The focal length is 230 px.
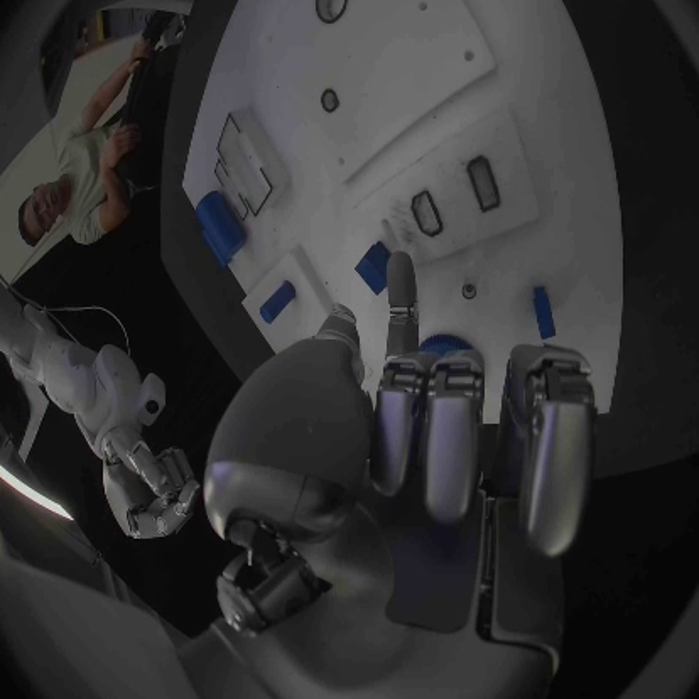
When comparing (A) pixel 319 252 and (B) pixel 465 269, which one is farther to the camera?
(A) pixel 319 252

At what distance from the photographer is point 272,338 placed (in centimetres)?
31.1

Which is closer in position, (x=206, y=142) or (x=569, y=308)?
(x=569, y=308)

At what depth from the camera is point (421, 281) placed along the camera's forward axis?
163 millimetres

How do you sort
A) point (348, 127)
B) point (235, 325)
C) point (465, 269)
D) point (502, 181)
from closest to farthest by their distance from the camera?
point (502, 181) < point (348, 127) < point (465, 269) < point (235, 325)

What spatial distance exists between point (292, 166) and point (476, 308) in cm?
16.8

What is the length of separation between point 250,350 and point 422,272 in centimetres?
37.8

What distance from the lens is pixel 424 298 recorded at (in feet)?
0.558

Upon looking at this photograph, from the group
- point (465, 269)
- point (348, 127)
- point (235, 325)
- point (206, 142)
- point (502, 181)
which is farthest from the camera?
point (235, 325)

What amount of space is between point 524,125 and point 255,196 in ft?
0.644

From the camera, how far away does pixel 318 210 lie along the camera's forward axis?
172mm

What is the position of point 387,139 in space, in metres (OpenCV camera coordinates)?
(0.021, -0.096, 0.108)

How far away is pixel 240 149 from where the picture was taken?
0.150 metres

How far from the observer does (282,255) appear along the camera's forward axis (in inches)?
8.84

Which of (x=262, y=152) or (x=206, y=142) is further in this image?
(x=206, y=142)

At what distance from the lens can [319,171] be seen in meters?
0.150

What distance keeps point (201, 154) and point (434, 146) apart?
0.258 meters

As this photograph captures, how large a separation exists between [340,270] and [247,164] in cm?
11.1

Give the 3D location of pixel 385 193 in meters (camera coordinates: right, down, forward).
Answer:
(0.022, -0.078, 0.129)

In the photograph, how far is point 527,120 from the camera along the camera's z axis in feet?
0.228

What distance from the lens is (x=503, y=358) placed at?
6.28 inches

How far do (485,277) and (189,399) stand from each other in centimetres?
150.8

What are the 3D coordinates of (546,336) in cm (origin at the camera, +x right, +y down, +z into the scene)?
(11.5, -0.4, 10.4)
